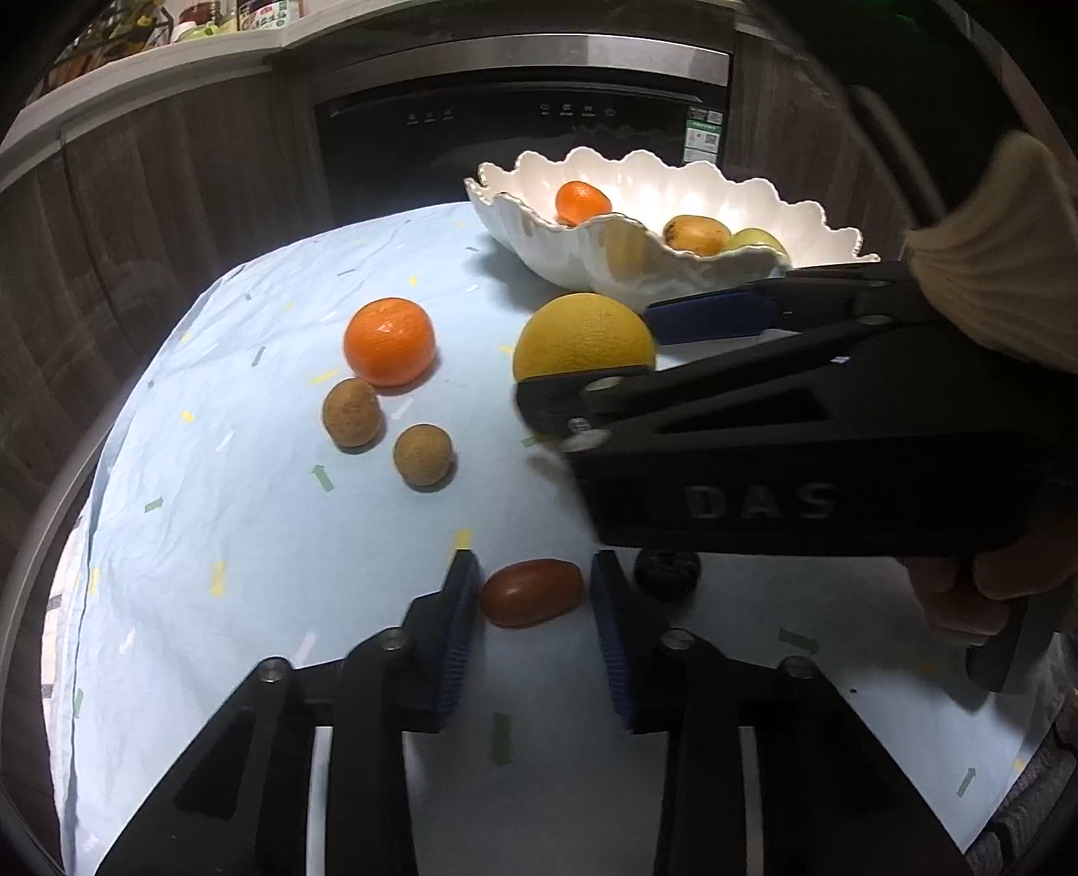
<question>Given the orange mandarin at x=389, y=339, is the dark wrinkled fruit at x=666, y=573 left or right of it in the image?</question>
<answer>Right.</answer>
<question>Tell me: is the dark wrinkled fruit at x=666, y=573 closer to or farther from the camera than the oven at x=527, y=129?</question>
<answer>Closer.</answer>
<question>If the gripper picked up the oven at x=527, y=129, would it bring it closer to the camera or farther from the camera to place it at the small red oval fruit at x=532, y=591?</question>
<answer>Closer.</answer>
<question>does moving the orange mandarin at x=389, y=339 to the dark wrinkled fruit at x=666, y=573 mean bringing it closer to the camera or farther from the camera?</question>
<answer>Closer.</answer>
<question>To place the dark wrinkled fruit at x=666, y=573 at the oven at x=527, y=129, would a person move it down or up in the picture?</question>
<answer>Up.</answer>
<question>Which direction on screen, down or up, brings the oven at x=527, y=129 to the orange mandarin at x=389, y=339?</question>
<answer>Down.</answer>
